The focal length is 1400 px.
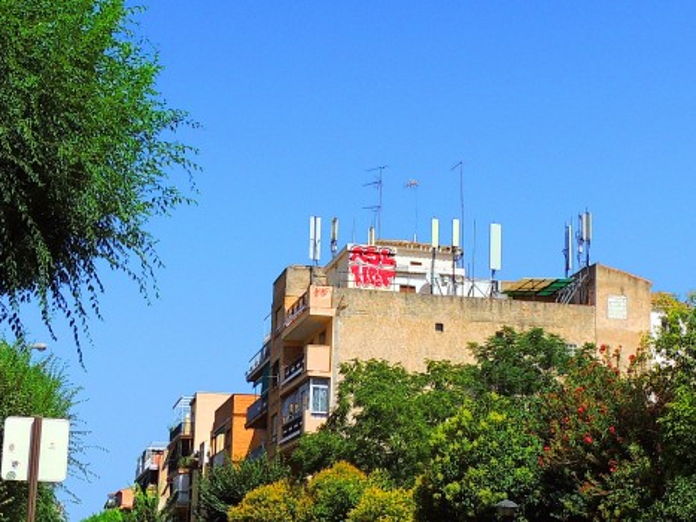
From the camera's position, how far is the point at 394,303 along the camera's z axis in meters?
71.6

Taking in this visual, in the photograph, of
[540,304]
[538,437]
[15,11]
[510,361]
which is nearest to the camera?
[15,11]

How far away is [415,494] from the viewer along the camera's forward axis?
40577 mm

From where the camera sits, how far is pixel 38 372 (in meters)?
35.8

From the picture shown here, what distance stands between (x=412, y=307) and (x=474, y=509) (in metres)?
35.3

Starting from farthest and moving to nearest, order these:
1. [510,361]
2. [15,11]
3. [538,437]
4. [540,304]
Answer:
[540,304] → [510,361] → [538,437] → [15,11]

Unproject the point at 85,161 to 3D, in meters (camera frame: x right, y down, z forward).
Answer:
(-2.84, -1.07, 15.32)

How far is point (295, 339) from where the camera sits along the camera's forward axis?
7674 centimetres

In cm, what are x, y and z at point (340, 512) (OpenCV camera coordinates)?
(-29, 999, 5572)

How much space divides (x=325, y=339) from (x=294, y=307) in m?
4.62

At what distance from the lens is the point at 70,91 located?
15.2 meters

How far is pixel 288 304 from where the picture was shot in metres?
79.6

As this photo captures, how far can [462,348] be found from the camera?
71052 mm

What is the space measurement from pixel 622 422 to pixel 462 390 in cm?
2755

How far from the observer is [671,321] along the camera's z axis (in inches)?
1552

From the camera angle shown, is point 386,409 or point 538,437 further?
point 386,409

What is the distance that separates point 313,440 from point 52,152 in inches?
2022

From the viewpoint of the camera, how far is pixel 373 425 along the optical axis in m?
62.2

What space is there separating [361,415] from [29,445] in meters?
49.8

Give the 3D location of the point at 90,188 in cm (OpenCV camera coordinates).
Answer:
(-285, -80, 1564)

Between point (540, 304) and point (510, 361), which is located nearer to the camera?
point (510, 361)

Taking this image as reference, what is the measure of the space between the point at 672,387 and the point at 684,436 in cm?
352
